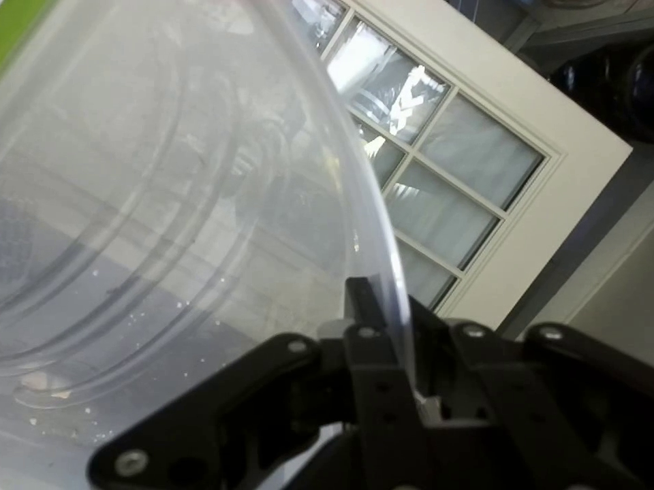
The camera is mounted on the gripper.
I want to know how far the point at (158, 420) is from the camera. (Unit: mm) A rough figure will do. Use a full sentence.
The camera sees the point at (158, 420) at a depth of 92mm.

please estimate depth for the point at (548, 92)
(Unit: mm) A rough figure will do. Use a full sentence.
In camera coordinates, the point at (548, 92) has a depth of 1263mm.

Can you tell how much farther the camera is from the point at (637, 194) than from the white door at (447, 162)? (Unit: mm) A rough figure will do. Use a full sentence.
The camera's distance to the point at (637, 194) is greater than its distance to the white door at (447, 162) by 570mm.

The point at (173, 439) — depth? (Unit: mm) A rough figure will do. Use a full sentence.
From where the picture was taken, the point at (173, 439) is about 87mm away.

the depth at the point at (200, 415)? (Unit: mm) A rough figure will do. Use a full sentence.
The depth of the point at (200, 415) is 93mm.

